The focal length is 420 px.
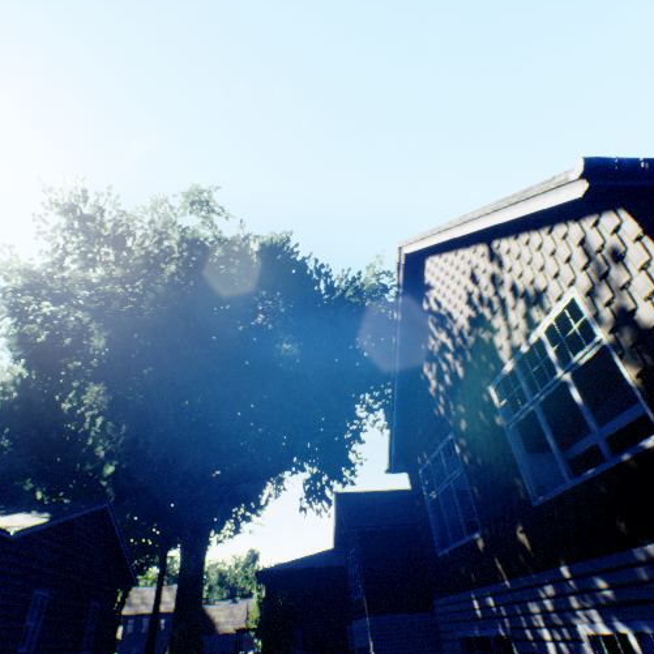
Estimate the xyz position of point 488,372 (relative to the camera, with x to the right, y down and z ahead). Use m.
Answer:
(3.00, 0.83, 8.11)

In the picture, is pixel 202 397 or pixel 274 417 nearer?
pixel 202 397

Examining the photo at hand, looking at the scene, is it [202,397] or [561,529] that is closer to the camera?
[561,529]

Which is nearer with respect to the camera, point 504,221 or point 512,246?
point 504,221

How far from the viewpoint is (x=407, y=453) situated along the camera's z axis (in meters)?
13.1

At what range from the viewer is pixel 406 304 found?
39.8ft

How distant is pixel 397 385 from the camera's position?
1255cm

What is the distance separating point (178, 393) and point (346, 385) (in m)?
11.2

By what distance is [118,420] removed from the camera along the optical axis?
25.6m

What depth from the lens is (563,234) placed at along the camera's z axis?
5912 millimetres

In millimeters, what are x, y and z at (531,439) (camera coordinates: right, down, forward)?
(6357, 3458, 13789)

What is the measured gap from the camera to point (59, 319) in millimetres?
21452

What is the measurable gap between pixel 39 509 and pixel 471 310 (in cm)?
1590

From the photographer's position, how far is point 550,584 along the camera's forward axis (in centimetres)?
668

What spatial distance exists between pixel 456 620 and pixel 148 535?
5830 centimetres

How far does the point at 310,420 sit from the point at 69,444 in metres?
15.9

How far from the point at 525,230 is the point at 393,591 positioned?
18966 millimetres

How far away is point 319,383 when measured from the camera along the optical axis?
96.4 feet

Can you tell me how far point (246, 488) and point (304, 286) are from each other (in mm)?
15547

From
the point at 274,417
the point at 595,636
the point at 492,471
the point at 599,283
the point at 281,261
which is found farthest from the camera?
the point at 281,261

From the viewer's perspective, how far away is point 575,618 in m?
6.19

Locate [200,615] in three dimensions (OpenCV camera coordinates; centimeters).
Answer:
(-725, 1622, 2451)

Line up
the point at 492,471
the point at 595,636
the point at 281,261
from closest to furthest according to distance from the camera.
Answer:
the point at 595,636, the point at 492,471, the point at 281,261
